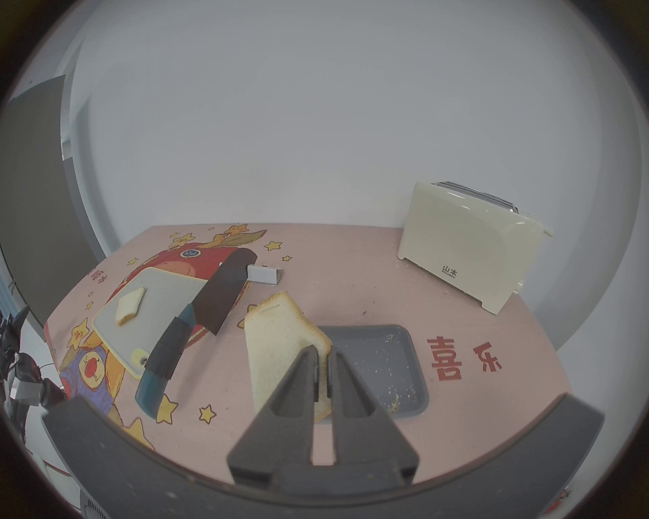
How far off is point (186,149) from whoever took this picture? 0.391 metres
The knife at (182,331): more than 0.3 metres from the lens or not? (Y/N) N
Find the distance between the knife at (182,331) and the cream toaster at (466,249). 0.387 metres
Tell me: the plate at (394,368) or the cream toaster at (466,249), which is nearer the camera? the plate
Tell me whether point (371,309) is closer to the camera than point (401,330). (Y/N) N
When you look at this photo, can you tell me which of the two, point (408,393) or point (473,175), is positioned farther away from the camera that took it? point (473,175)
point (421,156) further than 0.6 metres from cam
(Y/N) N
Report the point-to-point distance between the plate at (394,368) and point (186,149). 0.708 metres
